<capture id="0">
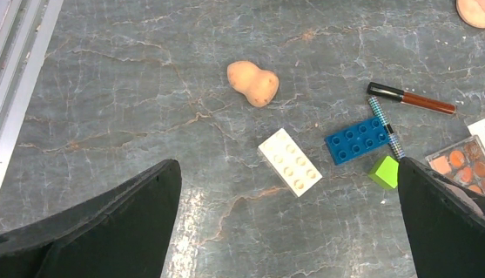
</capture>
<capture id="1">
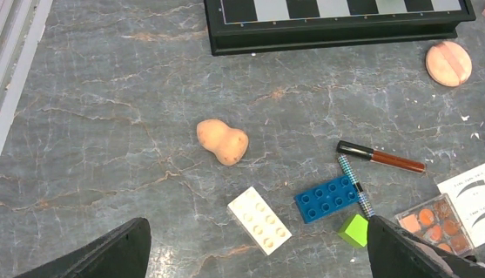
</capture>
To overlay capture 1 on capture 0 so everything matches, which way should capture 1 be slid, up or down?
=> up
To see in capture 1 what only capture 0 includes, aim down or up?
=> down
